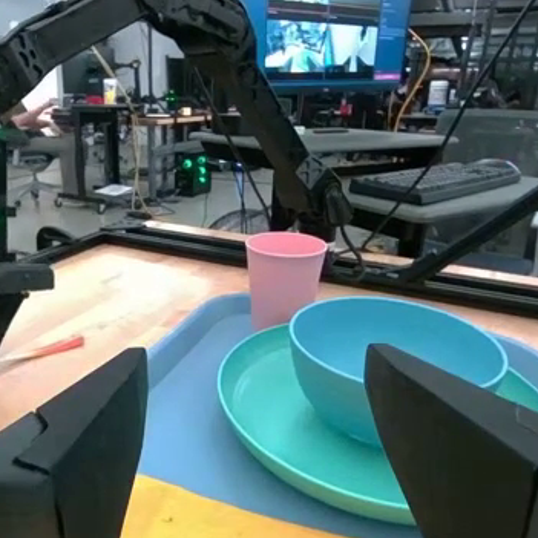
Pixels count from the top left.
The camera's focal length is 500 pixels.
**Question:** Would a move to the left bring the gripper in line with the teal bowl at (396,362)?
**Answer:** Nope

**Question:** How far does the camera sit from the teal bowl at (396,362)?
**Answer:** About 9.4 cm

